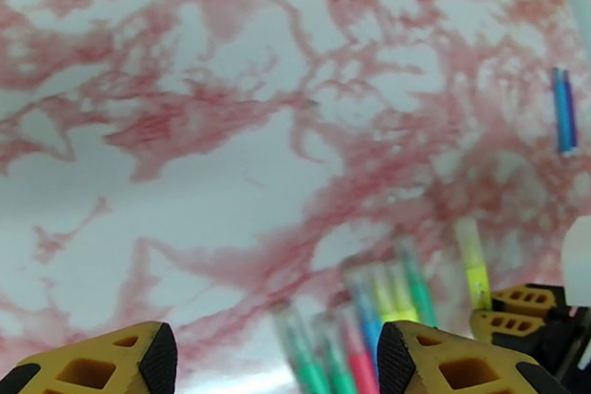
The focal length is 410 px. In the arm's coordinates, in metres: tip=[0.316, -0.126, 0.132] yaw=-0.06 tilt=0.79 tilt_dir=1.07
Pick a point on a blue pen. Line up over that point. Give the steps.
Blue pen: at (356, 278)
Spot straight below the gripper: (184, 281)
Gap right in the picture: about 0.110 m
Gap up in the picture: about -0.002 m
Picture right, in the arm's axes = (cos(yaw), sin(yaw)) = (cos(-0.06), sin(-0.06)) = (0.998, -0.060)
Picture up, in the arm's axes = (-sin(yaw), cos(yaw)) = (0.060, 0.998)
Move = gap right * picture right + gap up * picture up = 0.110 * (0.998, -0.060) + (-0.002) * (0.060, 0.998) = (0.110, -0.009) m
New position = tip + move = (0.316, -0.126) + (0.110, -0.009) = (0.426, -0.135) m
Distance to move = sqrt(0.110^2 + (-0.009)^2) = 0.110 m
Lined up already (within 0.02 m)? 0.110 >= 0.02, so no
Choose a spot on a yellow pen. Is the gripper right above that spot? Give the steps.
Yellow pen: at (467, 232)
Spot straight below the gripper: (184, 281)
Gap right in the picture: about 0.231 m
Gap up in the picture: about 0.022 m
Picture right, in the arm's axes = (cos(yaw), sin(yaw)) = (cos(-0.06), sin(-0.06)) = (0.998, -0.060)
Picture up, in the arm's axes = (-sin(yaw), cos(yaw)) = (0.060, 0.998)
Move = gap right * picture right + gap up * picture up = 0.231 * (0.998, -0.060) + 0.022 * (0.060, 0.998) = (0.232, 0.008) m
New position = tip + move = (0.316, -0.126) + (0.232, 0.008) = (0.548, -0.118) m
Distance to move = sqrt(0.232^2 + 0.008^2) = 0.232 m
Lined up (within 0.02 m)? 0.232 >= 0.02, so no
